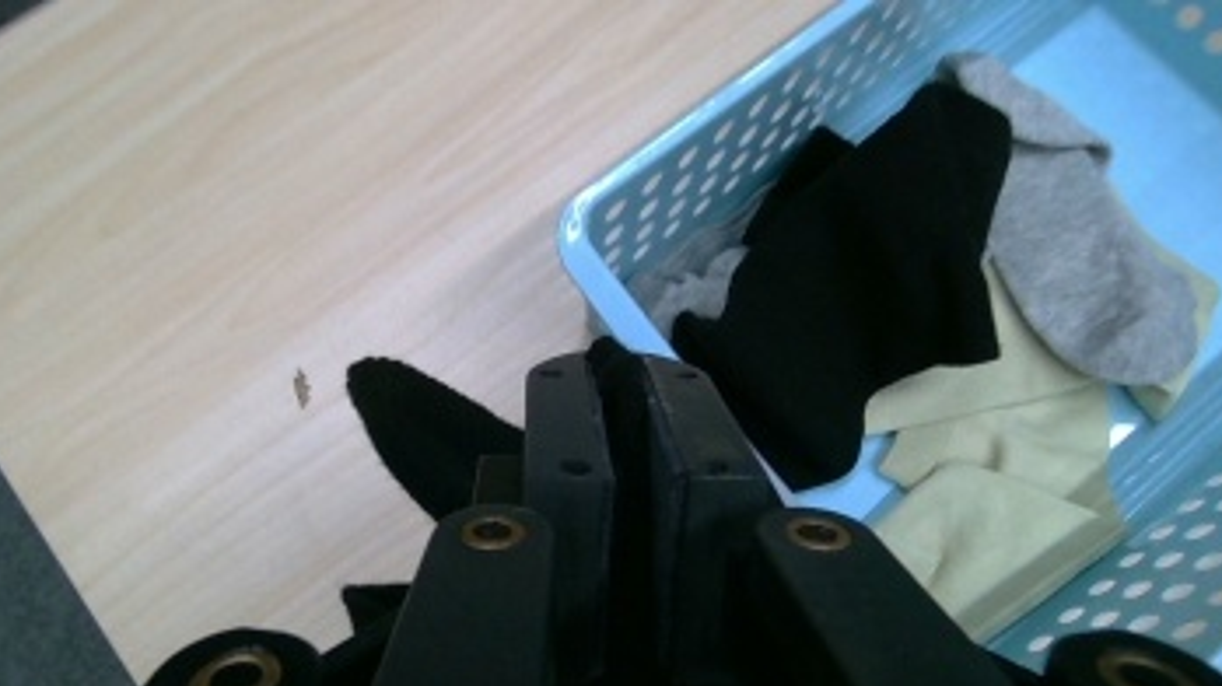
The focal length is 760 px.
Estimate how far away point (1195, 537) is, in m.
0.248
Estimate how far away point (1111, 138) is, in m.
0.318
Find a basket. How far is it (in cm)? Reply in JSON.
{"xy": [1174, 71], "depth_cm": 32.1}
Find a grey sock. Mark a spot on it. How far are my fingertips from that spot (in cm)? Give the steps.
Where the fingertips would meet: pixel (628, 433), depth ~ 11.2 cm
Grey sock: pixel (1104, 302), depth ~ 28.1 cm
Forward = object depth - fingertip depth = 28.1 - 11.2 = 16.9 cm
Right of the fingertips ~ 19.3 cm
Down from the fingertips ~ -4.6 cm
Distance = sqrt(forward**2 + right**2 + down**2) = sqrt(16.9**2 + 19.3**2 + (-4.6)**2) = 26.1 cm
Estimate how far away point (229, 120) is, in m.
0.325
